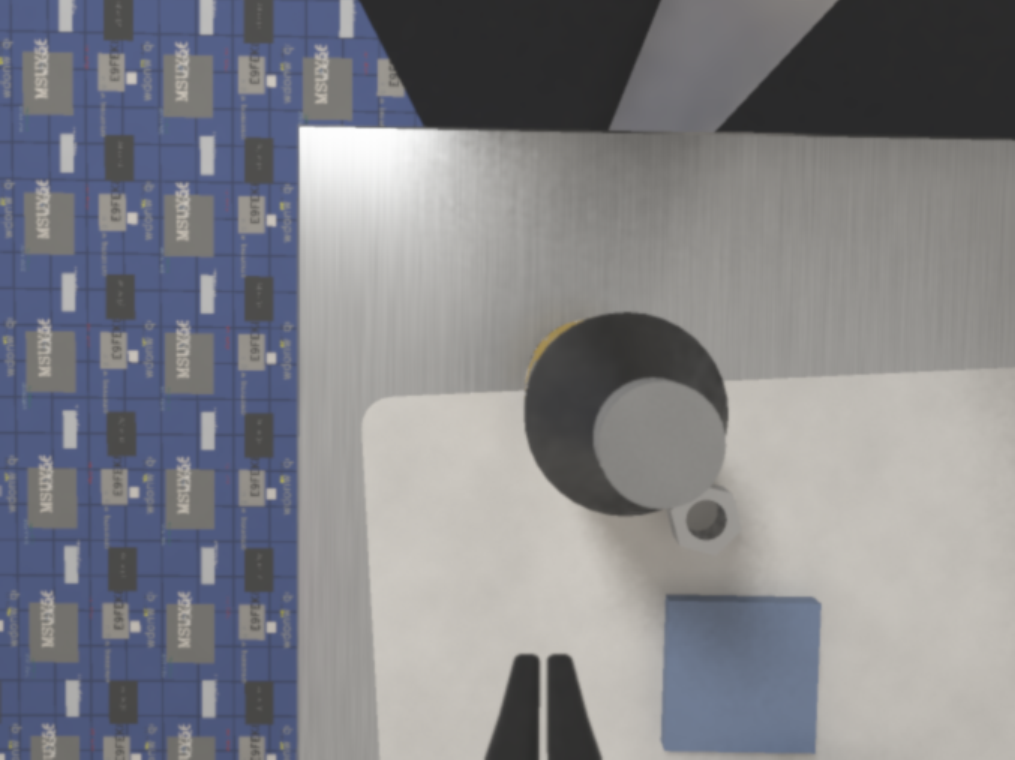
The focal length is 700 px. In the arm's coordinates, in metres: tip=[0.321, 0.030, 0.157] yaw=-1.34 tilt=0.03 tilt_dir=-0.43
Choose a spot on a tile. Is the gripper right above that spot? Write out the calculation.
Tile: pixel (741, 673)
Going straight down, the gripper lands at: (533, 442)
Offset right in the picture ≈ 0.106 m
Offset up in the picture ≈ -0.118 m
Picture right, in the arm's axes = (cos(yaw), sin(yaw)) = (cos(-1.34), sin(-1.34)) = (0.229, -0.973)
Picture up, in the arm's axes = (-sin(yaw), cos(yaw)) = (0.973, 0.229)
Move = offset right · picture right + offset up · picture up = 0.106 · (0.229, -0.973) + (-0.118) · (0.973, 0.229) = (-0.091, -0.130) m
New position = tip + move = (0.321, 0.030) + (-0.091, -0.130) = (0.230, -0.100) m
Distance to move = √((-0.091)² + (-0.130)²) = 0.159 m
Lined up (within 0.02 m)? 0.159 ≥ 0.02, so no
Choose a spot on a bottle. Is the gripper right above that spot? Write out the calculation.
Bottle: pixel (636, 424)
Going straight down, the gripper lands at: (533, 442)
Offset right in the picture ≈ 0.023 m
Offset up in the picture ≈ 0.036 m
Picture right, in the arm's axes = (cos(yaw), sin(yaw)) = (cos(-1.34), sin(-1.34)) = (0.229, -0.973)
Picture up, in the arm's axes = (-sin(yaw), cos(yaw)) = (0.973, 0.229)
Move = offset right · picture right + offset up · picture up = 0.023 · (0.229, -0.973) + 0.036 · (0.973, 0.229) = (0.040, -0.014) m
New position = tip + move = (0.321, 0.030) + (0.040, -0.014) = (0.361, 0.016) m
Distance to move = √(0.040² + (-0.014)²) = 0.042 m
Lined up (within 0.02 m)? 0.042 ≥ 0.02, so no
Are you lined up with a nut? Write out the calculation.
Nut: pixel (714, 531)
Going straight down, the gripper lands at: (533, 442)
Offset right in the picture ≈ 0.092 m
Offset up in the picture ≈ -0.044 m
Picture right, in the arm's axes = (cos(yaw), sin(yaw)) = (cos(-1.34), sin(-1.34)) = (0.229, -0.973)
Picture up, in the arm's axes = (-sin(yaw), cos(yaw)) = (0.973, 0.229)
Move = offset right · picture right + offset up · picture up = 0.092 · (0.229, -0.973) + (-0.044) · (0.973, 0.229) = (-0.022, -0.100) m
New position = tip + move = (0.321, 0.030) + (-0.022, -0.100) = (0.299, -0.070) m
Distance to move = √((-0.022)² + (-0.100)²) = 0.102 m
Lined up (within 0.02 m)? 0.102 ≥ 0.02, so no
